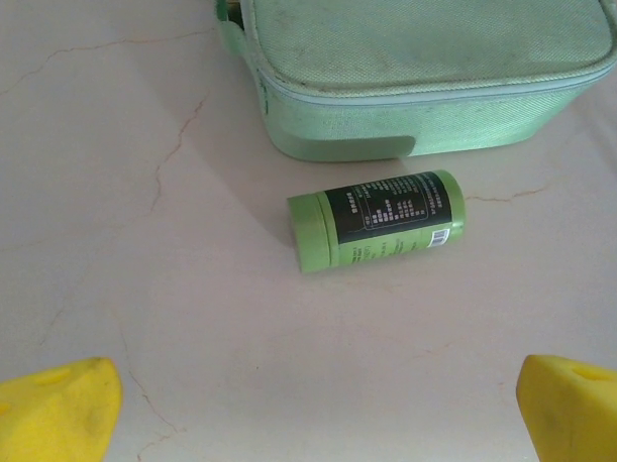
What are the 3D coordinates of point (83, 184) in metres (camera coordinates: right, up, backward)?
(-0.160, 0.033, -0.281)

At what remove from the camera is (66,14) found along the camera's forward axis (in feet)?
1.047

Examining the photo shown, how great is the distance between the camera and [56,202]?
0.277 meters

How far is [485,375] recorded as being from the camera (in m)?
0.261

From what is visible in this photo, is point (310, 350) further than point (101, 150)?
No

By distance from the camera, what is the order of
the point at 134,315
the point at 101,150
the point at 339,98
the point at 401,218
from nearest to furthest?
the point at 339,98 < the point at 401,218 < the point at 134,315 < the point at 101,150

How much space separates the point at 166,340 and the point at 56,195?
131 millimetres

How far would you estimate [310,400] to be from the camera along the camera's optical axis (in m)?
0.251

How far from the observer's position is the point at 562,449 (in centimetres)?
7.8

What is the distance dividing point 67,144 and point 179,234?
11.0 cm

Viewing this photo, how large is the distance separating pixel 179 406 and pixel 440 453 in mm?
166

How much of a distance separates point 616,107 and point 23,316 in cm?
47.0

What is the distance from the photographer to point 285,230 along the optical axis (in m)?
0.279

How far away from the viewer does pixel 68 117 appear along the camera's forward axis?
0.966 feet

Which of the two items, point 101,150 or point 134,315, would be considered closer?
point 134,315

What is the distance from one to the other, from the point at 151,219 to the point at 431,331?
0.678 feet

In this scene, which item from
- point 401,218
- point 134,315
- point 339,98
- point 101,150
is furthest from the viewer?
point 101,150

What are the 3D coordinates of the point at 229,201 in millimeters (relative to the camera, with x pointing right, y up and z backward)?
(-56, 21, -283)

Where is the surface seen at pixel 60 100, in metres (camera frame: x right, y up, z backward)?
(-0.188, 0.099, -0.298)

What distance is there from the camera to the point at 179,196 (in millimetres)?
282

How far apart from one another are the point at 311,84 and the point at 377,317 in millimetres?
154

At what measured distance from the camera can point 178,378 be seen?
0.250 metres
